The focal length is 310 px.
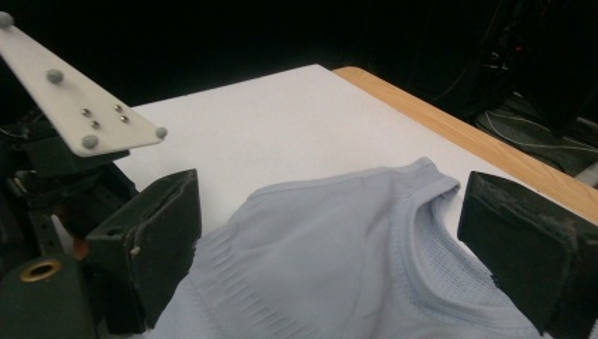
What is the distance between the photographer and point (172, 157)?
1.138ft

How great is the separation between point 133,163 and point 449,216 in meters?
0.335

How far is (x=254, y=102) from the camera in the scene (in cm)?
45.4

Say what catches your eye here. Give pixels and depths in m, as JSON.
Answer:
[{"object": "neckline", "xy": [415, 233], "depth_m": 0.245}]

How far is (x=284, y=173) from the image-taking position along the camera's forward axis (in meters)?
0.339

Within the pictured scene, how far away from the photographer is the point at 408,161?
363mm

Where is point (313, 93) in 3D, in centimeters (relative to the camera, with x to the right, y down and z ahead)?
(2.4, -11.8, 48.1)

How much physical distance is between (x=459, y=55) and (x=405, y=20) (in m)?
0.281

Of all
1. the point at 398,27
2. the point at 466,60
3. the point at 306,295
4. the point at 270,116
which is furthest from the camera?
the point at 398,27

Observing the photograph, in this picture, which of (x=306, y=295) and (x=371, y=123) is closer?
(x=306, y=295)

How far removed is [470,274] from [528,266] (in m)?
0.202

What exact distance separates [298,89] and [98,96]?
34.9cm

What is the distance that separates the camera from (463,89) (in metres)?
1.358

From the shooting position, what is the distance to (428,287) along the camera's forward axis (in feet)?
0.702

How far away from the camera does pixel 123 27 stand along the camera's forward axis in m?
0.670

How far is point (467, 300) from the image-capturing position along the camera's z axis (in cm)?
23.2

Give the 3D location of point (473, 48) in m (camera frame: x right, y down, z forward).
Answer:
(0.713, -0.491, 1.242)

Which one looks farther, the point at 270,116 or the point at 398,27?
the point at 398,27
